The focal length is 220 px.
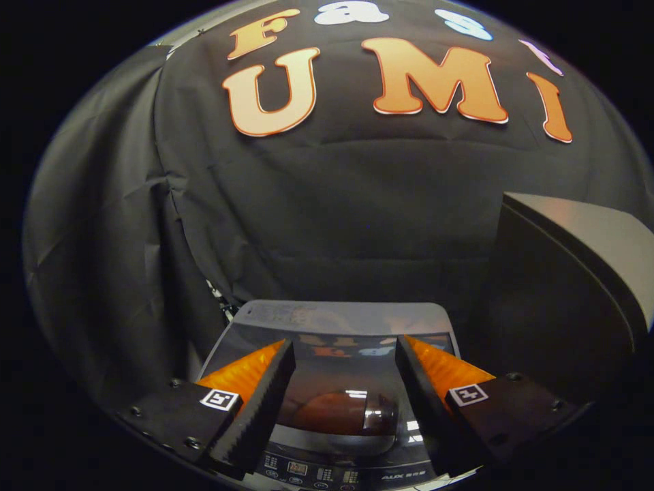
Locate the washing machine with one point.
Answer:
(338, 327)

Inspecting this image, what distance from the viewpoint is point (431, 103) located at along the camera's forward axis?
39.3 centimetres

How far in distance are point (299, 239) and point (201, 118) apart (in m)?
0.61

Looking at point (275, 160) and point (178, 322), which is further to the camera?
point (178, 322)

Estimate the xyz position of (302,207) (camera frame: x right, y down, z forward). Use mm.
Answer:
(-71, -123, 623)

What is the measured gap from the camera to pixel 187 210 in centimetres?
67.6

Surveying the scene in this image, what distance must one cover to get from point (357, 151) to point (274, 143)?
0.760ft

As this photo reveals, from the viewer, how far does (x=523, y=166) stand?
1.277 feet

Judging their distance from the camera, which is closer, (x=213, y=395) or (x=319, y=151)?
(x=213, y=395)

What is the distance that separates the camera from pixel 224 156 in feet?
2.02

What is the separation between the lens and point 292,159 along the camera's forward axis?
561mm

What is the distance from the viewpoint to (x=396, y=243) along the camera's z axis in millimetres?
594

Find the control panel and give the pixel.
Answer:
(318, 470)

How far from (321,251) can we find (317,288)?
6.60 inches

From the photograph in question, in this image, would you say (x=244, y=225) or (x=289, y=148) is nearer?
(x=289, y=148)

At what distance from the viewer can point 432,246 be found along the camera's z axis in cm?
56.9

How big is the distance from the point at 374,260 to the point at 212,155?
65.6 cm

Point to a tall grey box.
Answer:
[577,273]

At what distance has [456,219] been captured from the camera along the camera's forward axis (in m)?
0.52

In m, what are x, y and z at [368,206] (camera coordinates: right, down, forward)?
(0.108, -0.116, 0.568)
